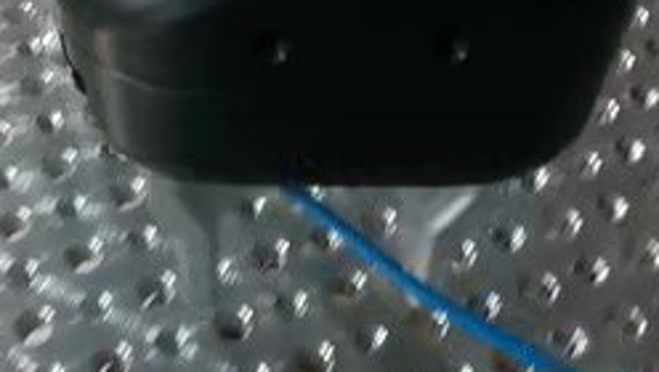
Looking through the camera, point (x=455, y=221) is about 0.20 m away.
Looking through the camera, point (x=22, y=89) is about 0.22 m away.
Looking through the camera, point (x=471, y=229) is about 0.20 m away.
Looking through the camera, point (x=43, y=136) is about 0.21 m away.
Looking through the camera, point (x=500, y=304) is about 0.19 m away.
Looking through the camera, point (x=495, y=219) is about 0.20 m away.
